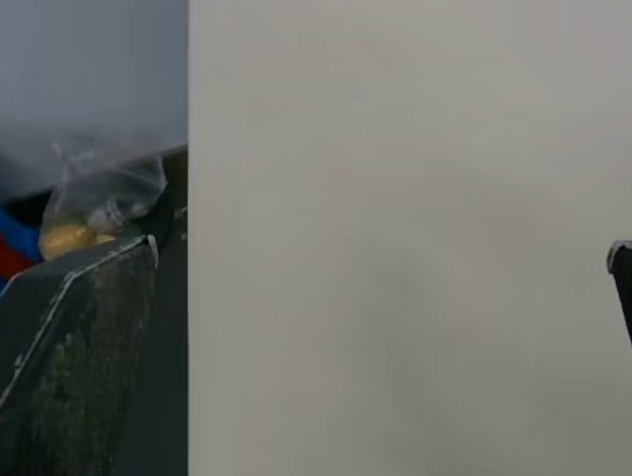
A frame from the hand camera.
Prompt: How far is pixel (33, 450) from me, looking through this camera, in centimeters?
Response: Estimated at 6.1 centimeters.

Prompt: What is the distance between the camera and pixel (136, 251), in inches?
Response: About 3.7 inches.

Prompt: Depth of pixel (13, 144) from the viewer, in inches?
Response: That's 36.4 inches.

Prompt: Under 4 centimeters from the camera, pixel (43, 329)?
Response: no

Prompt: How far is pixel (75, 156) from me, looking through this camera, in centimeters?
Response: Estimated at 94.2 centimeters.

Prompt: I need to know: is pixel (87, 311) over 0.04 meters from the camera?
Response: yes

